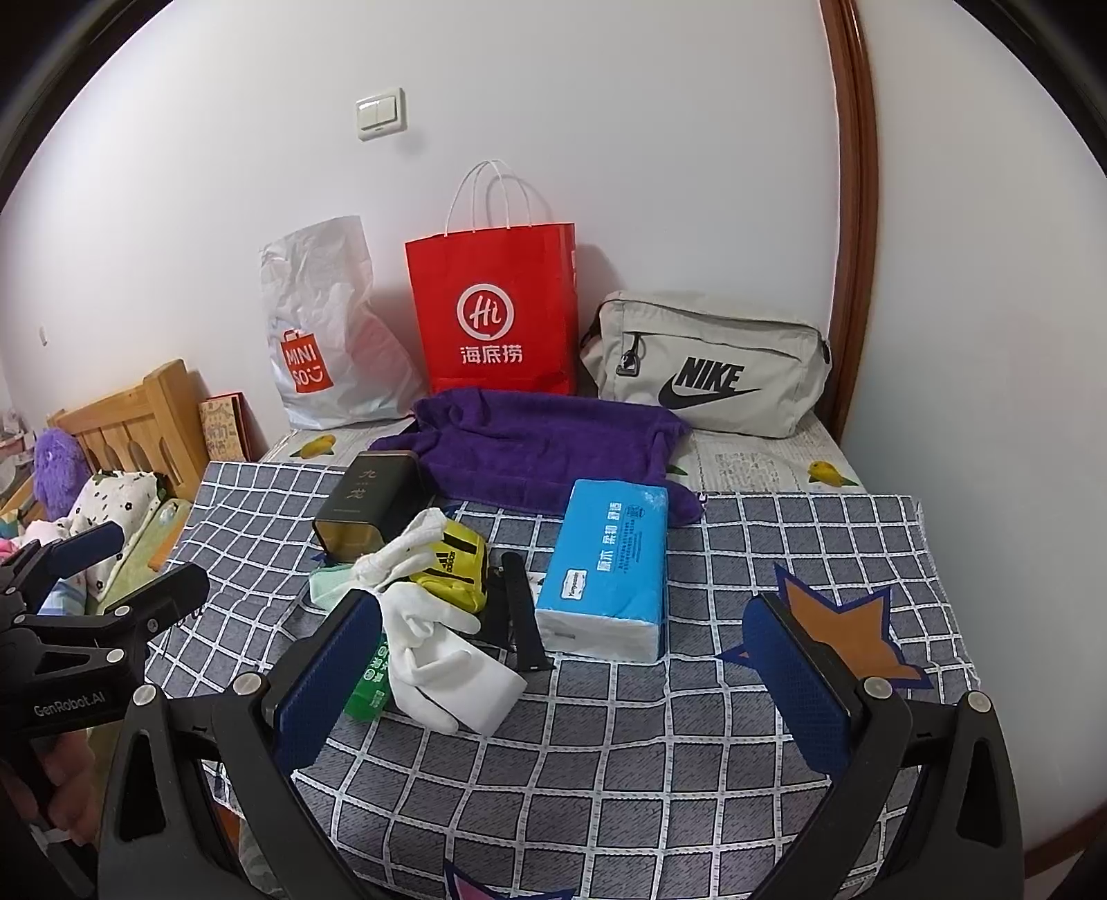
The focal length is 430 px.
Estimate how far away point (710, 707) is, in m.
0.25
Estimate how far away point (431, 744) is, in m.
0.25
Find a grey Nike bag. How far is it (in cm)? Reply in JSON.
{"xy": [728, 367], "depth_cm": 54.1}
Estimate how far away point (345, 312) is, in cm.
51.3
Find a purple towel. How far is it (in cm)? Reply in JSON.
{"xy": [501, 448], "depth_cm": 55.1}
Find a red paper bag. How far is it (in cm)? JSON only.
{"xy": [493, 292], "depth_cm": 55.5}
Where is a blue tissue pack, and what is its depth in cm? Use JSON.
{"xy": [601, 601], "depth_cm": 28.6}
